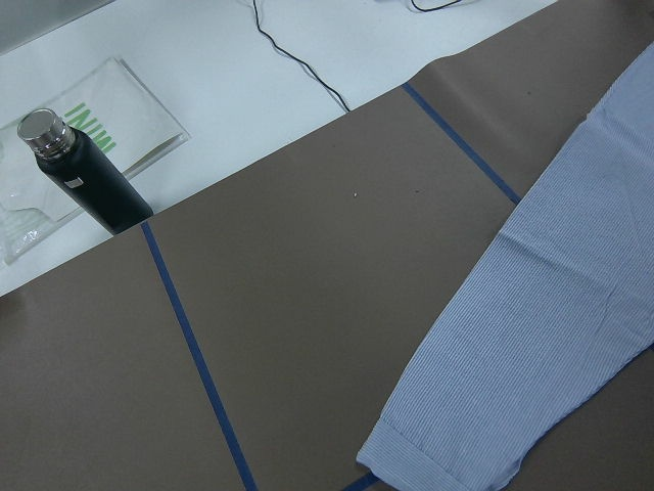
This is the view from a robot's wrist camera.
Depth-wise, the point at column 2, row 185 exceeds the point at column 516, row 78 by 0.181 m.
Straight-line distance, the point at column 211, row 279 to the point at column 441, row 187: 0.298 m.
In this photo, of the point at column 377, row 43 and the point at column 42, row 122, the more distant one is the point at column 377, row 43.
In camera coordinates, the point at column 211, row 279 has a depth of 0.562 m.
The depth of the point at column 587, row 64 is 0.632 m.
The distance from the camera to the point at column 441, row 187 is 0.575 m.
